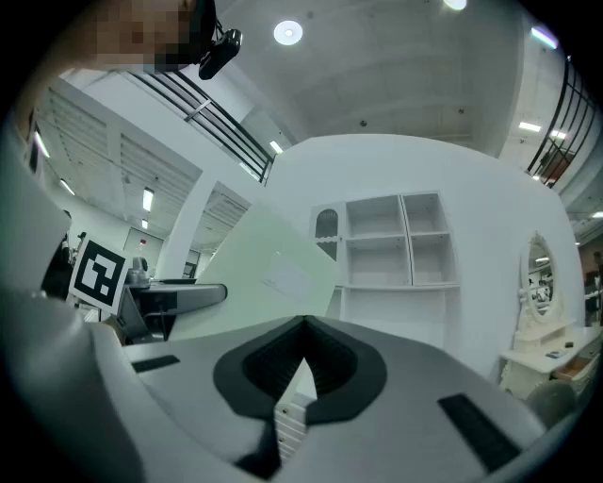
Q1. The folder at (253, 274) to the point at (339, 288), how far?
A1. 0.776 m

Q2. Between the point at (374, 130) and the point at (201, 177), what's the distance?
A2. 4.534 m

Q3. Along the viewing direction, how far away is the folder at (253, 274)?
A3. 0.202 m

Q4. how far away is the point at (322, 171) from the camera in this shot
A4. 1.702 m

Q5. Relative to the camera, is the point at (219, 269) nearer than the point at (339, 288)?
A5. yes

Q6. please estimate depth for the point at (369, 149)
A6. 1.459 m

